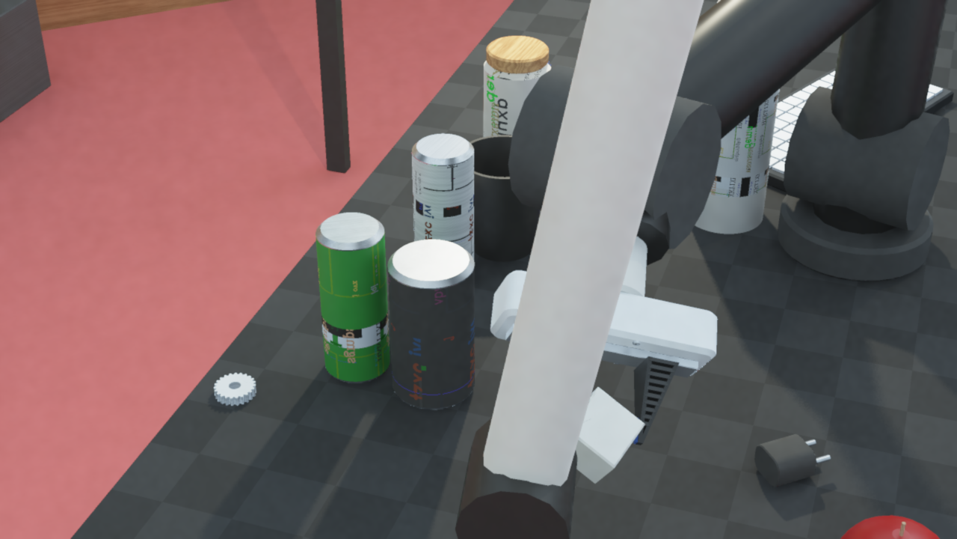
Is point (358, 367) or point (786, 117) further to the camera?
point (786, 117)

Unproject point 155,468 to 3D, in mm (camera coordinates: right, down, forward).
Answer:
(-241, 148, 1042)

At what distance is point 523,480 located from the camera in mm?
694

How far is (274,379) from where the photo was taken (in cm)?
113.4

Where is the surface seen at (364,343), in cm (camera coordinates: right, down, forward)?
(-9.0, 5.8, 110.4)

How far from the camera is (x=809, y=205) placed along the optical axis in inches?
51.13

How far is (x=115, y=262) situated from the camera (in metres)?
3.027

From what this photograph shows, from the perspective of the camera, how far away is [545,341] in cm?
64.8

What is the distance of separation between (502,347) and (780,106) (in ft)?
1.701

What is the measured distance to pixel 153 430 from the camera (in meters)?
2.550

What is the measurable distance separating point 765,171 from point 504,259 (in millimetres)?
259

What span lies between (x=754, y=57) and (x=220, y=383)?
19.16 inches

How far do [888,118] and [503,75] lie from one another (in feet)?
1.257

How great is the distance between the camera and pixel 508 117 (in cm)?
140.7

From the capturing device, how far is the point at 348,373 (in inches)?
44.05

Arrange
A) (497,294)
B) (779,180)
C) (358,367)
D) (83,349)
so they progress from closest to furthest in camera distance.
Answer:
(497,294) → (358,367) → (779,180) → (83,349)

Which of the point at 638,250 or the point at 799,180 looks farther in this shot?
the point at 799,180
